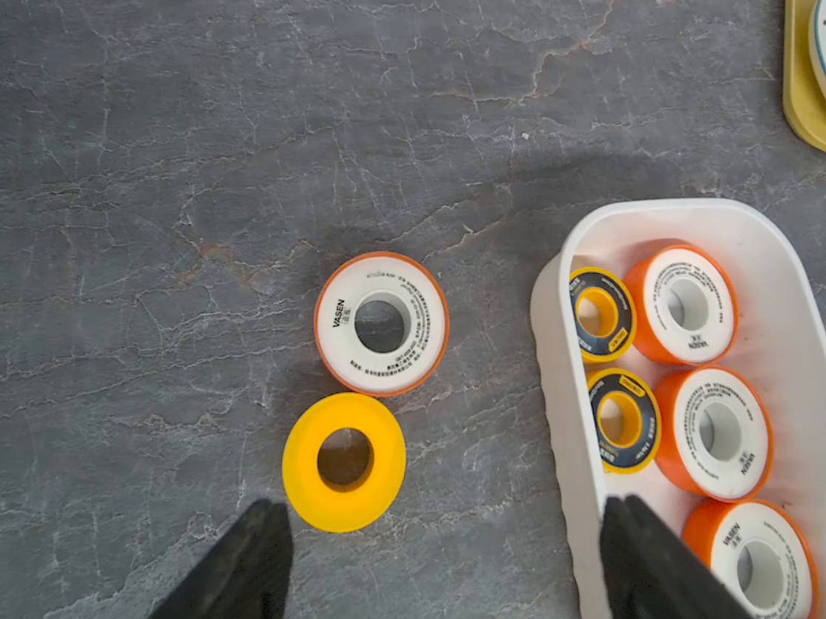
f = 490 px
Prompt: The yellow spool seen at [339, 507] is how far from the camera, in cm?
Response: 22.9 cm.

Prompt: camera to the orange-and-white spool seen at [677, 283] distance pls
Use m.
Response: 0.316 m.

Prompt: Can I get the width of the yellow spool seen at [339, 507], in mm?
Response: 58 mm.

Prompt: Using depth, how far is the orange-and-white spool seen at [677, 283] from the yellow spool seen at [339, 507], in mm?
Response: 234 mm.

